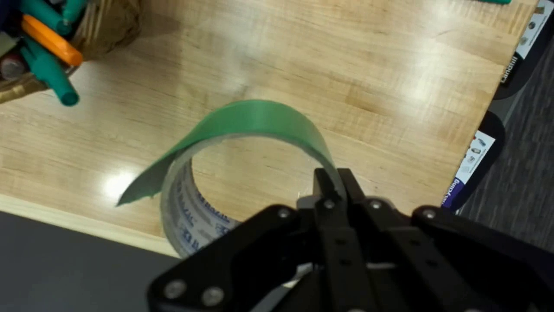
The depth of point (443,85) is 30.0 cm.
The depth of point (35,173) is 31.5 cm.
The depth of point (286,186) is 32.2 cm.
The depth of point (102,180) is 31.8 cm.
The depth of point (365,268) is 8.6 cm.
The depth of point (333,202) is 12.9 cm.
